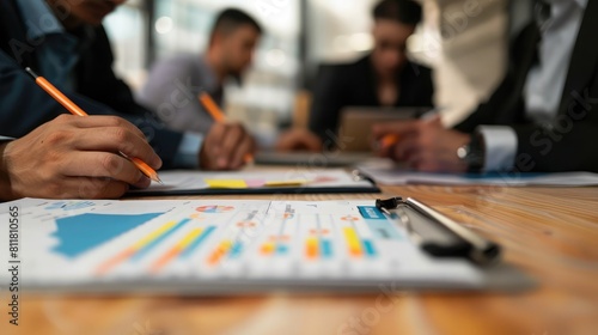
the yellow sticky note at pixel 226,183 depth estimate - 21.8 inches
